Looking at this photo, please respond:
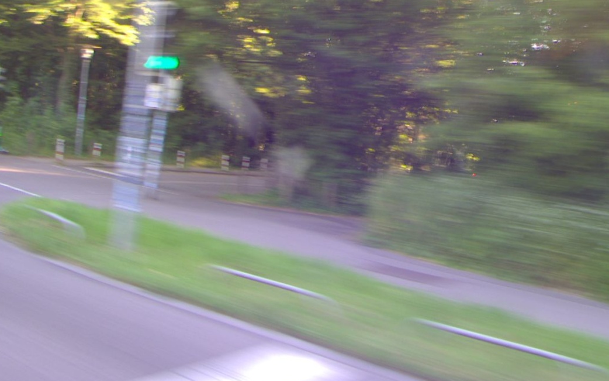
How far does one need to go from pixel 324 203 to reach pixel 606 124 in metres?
9.41

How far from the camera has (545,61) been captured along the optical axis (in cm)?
1102

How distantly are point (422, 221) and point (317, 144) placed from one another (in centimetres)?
772

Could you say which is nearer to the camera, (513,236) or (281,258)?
(281,258)

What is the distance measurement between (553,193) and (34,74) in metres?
29.9

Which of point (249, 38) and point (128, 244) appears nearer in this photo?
point (128, 244)

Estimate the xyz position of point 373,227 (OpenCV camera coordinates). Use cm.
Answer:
(139, 71, 1142)

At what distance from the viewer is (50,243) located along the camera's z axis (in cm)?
767

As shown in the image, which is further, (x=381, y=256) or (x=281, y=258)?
(x=381, y=256)

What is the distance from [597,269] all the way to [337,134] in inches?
372

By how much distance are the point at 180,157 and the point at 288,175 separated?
13.0 meters

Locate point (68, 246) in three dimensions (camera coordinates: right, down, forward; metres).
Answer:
(-3.02, 0.69, 7.81)

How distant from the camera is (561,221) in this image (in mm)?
8512

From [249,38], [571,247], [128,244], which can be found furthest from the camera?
[249,38]

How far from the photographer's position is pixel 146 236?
8.73 metres

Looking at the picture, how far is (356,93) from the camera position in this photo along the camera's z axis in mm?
16467

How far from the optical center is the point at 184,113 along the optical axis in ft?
110

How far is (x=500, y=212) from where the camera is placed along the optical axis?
29.5ft

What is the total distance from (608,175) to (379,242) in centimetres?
418

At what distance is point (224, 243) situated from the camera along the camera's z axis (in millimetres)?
8346

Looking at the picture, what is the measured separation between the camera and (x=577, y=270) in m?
8.09

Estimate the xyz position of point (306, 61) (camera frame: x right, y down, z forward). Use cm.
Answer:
(8, -349, 1625)

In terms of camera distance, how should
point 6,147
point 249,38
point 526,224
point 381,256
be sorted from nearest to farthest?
point 526,224
point 381,256
point 249,38
point 6,147
